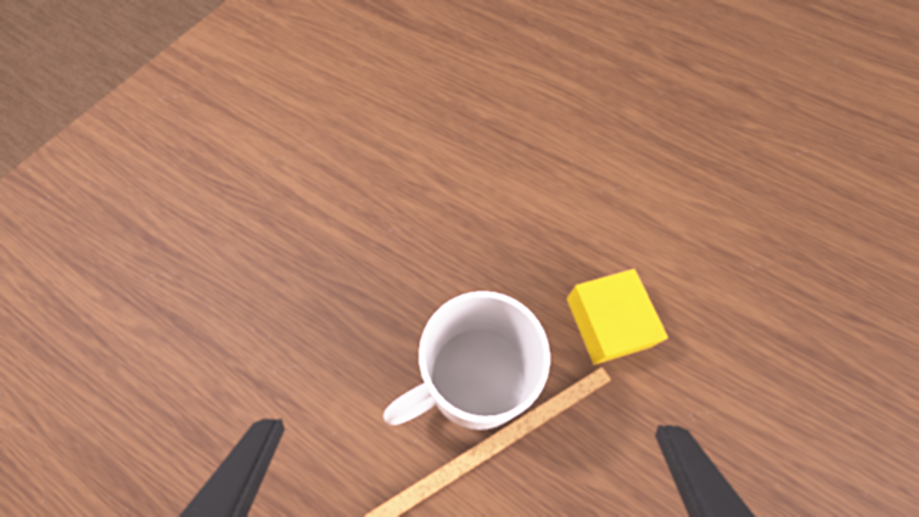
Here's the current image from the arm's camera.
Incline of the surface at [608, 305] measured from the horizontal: 0 deg
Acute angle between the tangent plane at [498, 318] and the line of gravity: 0 deg
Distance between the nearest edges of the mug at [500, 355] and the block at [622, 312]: 5.7 centimeters
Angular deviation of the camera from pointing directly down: 24 deg
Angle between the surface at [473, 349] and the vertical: 90 deg
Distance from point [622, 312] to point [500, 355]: 10.8 centimeters
